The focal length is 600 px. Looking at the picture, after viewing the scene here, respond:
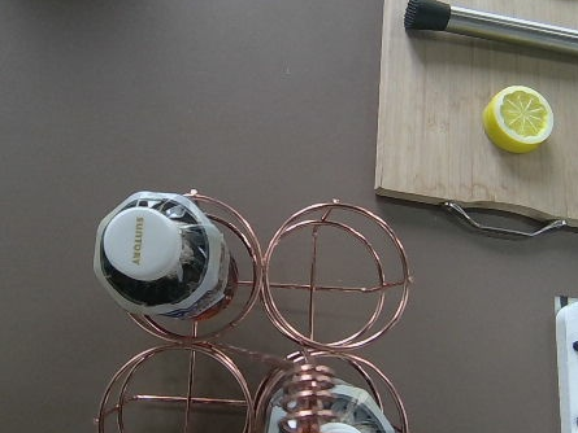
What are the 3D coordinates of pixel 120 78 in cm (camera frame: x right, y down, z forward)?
(-15.0, -12.3, 53.3)

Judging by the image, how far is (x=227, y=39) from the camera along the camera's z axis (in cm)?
56.6

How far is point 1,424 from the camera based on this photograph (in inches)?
16.73

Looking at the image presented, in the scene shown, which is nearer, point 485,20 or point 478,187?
point 478,187

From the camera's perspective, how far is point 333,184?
1.757 feet

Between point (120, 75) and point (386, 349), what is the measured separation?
330mm

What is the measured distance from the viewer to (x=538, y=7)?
63.4cm

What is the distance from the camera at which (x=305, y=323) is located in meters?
0.49

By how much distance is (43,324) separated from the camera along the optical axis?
0.45 m

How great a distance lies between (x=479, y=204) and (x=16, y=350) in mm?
401

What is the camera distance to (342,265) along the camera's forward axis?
20.17 inches

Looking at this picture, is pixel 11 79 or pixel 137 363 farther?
pixel 11 79

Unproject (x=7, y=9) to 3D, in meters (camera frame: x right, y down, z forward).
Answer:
(-0.254, -0.187, 0.534)

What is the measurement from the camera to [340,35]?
1.936 ft

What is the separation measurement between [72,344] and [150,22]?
0.30 m

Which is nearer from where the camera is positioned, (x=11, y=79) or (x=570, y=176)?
(x=11, y=79)

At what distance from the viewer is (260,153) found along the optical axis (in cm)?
53.3

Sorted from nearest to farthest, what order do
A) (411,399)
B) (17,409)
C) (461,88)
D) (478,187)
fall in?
(17,409) < (411,399) < (478,187) < (461,88)

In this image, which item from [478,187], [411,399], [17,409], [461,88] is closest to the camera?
[17,409]

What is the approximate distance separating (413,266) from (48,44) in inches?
14.82

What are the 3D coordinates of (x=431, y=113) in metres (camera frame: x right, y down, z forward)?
(0.131, -0.095, 0.563)

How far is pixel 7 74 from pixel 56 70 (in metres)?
0.04

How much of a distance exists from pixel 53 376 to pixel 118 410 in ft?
0.18
